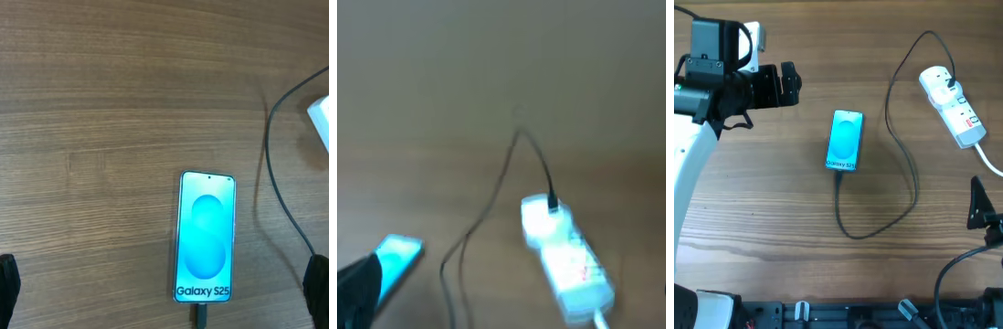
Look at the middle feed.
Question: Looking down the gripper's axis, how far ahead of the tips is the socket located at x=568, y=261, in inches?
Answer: 9.0

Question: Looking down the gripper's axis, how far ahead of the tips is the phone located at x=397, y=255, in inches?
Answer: 10.3

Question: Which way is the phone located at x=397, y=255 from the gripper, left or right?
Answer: left

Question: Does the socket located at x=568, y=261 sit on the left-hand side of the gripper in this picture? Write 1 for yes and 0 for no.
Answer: 0

